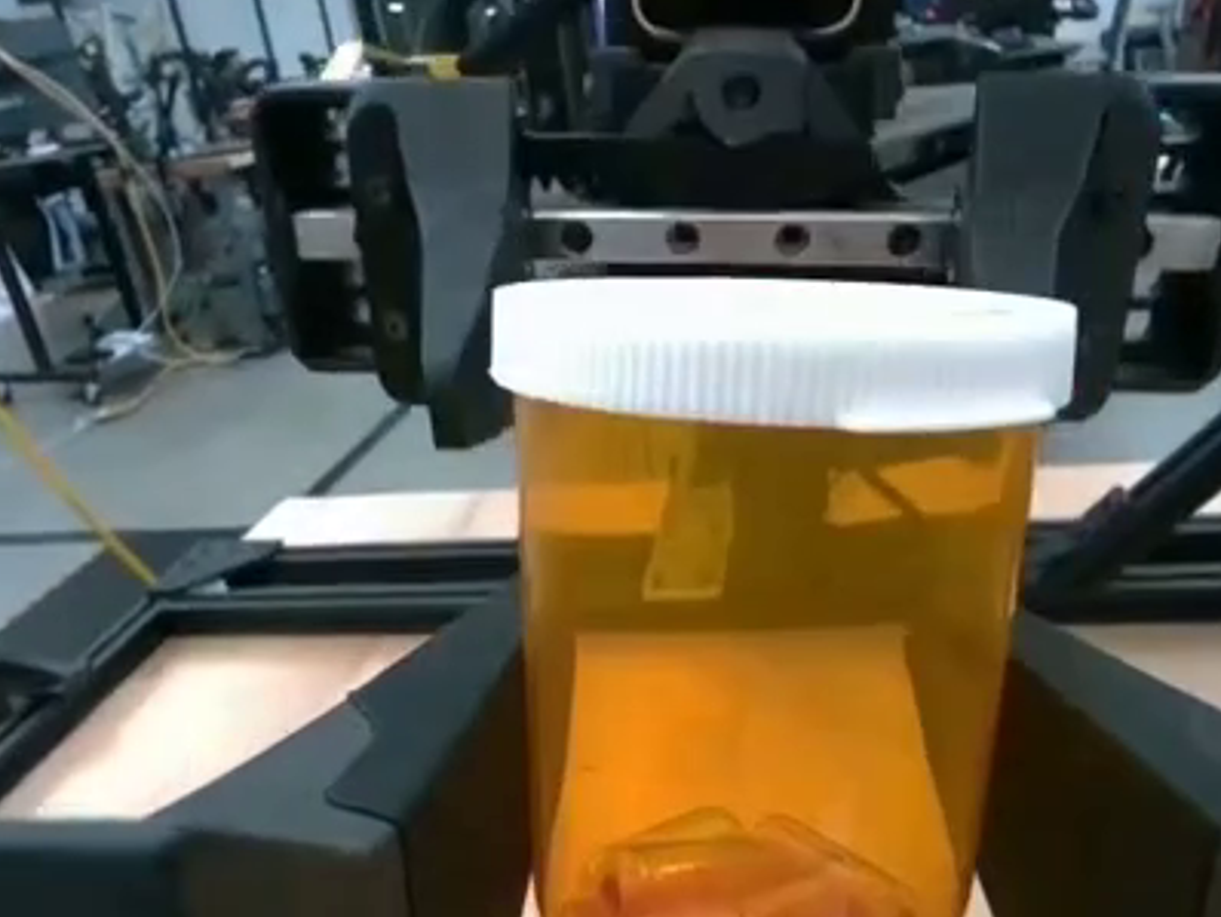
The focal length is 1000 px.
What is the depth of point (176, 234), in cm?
423.5
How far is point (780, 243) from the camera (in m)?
0.180
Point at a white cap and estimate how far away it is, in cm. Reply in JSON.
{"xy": [777, 354], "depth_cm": 6.7}
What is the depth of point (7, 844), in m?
0.035
